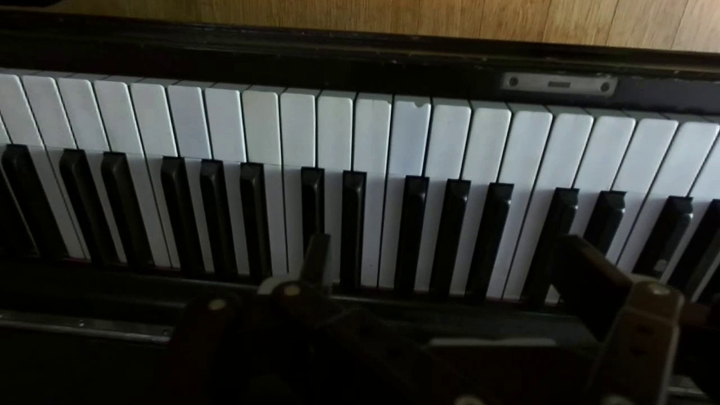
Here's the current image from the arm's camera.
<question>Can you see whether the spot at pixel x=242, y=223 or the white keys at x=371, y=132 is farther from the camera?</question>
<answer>spot at pixel x=242, y=223</answer>
